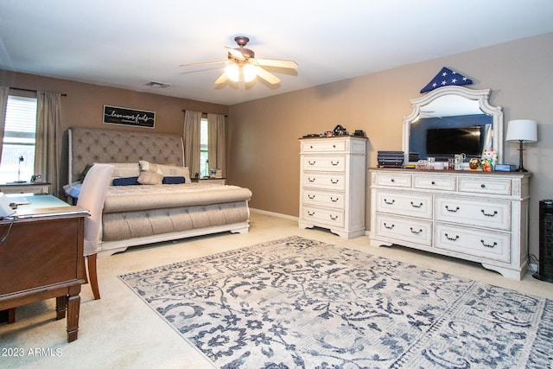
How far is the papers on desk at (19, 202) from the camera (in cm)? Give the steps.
Endpoints: (9, 202), (29, 201)
Actual size: about 16.7 cm
Size in the image = sqrt((29 - 9)^2 + (202 - 201)^2) = 20 px
Focal length: about 300 px
Distance = focal length * actual size / size in the image = 300 * 16.7 / 20 = 250.5 cm
